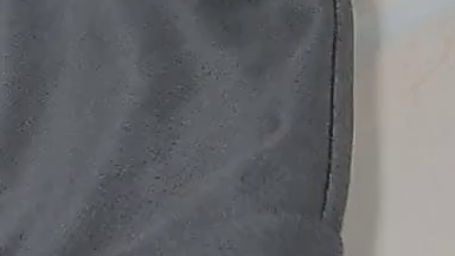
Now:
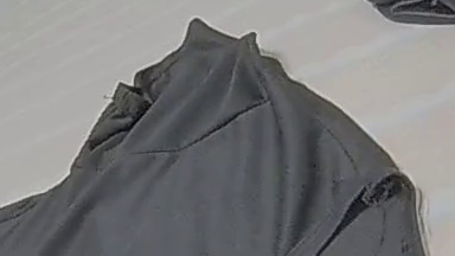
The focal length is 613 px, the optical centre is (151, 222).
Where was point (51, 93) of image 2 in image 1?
out of view
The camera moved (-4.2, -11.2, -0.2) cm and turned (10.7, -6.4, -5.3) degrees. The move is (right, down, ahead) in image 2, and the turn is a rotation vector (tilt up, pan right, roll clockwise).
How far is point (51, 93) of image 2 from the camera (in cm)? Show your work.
Same point in image 1: out of view, so can't triangulate
Estimated depth ≈ 62.9 cm
